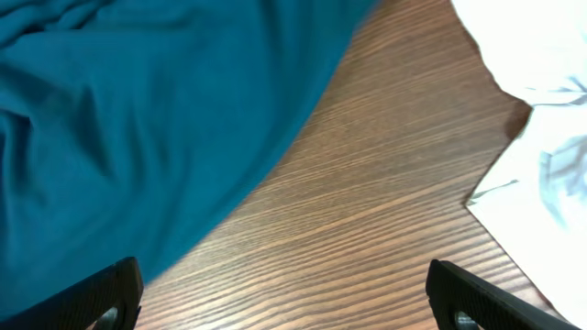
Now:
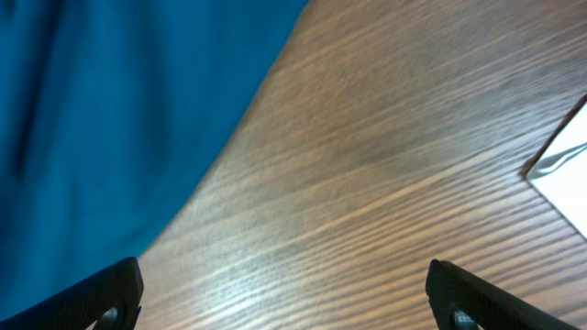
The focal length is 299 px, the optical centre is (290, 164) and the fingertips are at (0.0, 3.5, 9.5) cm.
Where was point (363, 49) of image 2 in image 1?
[358, 108]
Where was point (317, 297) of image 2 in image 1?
[310, 288]
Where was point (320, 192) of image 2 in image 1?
[321, 201]
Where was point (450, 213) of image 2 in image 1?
[413, 227]
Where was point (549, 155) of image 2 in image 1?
[479, 191]
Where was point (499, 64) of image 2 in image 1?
[444, 127]
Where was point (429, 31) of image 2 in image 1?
[401, 102]
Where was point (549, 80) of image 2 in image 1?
[476, 141]
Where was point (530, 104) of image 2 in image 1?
[465, 154]
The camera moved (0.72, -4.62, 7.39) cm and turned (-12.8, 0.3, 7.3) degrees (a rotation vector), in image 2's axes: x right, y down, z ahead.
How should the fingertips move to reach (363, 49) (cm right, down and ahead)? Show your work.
In image 1: (358, 108)
Lens distortion: small
Corrected for the turn = (358, 108) rotated by (12.8, -0.3, -7.3) degrees = (349, 26)
Parallax in y = 26 - 49 = -23 px
Pixels from centre = 26 - 164 = -138 px
Depth = (focal length × move down - pixels from centre × move ahead) / parallax = (299 × (-4.62) - (-138) × 7.39) / (-23) = (-1381.38 - (-1019.82)) / (-23) = -361.56 / (-23) = 15.7 cm
Right of the camera = (x - centre x) × depth / focal length = (363 - 290) × 15.7 / 299 = 3.8 cm
Down from the camera = (y - centre y) × depth / focal length = (49 - 164) × 15.7 / 299 = -6.0 cm
Offset = (right, down, depth) - fingertips = (3.8, -6.0, 15.7) - (0.0, 3.5, 9.5) = (3.8, -9.5, 6.2) cm
Between the fingers? no
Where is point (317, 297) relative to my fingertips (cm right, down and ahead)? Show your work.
In image 1: (310, 288)
Lens distortion: small
Corrected for the turn = (310, 288) rotated by (12.8, -0.3, -7.3) degrees = (318, 212)
Parallax in y = 212 - 297 = -85 px
Pixels from centre = 212 - 164 = 48 px
Depth = (focal length × move down - pixels from centre × move ahead) / parallax = (299 × (-4.62) - 48 × 7.39) / (-85) = (-1381.38 - 354.72) / (-85) = -1736.1 / (-85) = 20.4 cm
Right of the camera = (x - centre x) × depth / focal length = (317 - 290) × 20.4 / 299 = 1.8 cm
Down from the camera = (y - centre y) × depth / focal length = (297 - 164) × 20.4 / 299 = 9.1 cm
Offset = (right, down, depth) - fingertips = (1.8, 9.1, 20.4) - (0.0, 3.5, 9.5) = (1.8, 5.6, 10.9) cm
Between the fingers? no
